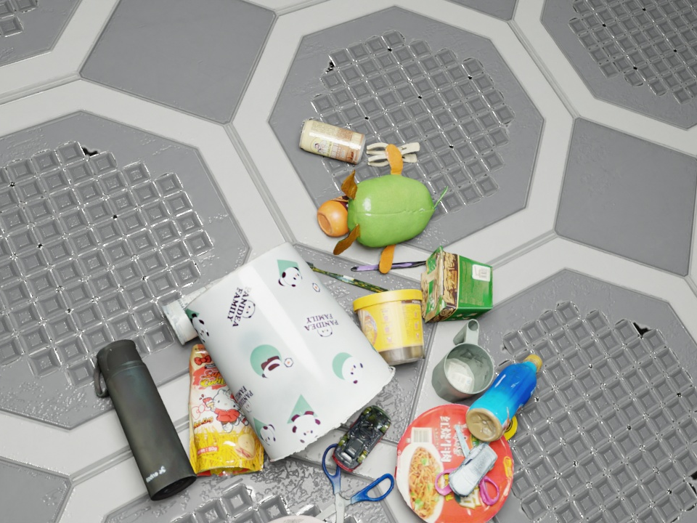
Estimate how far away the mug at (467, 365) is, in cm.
112.1
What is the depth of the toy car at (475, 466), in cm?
101.8
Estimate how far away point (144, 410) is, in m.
0.97
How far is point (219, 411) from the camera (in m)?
1.01
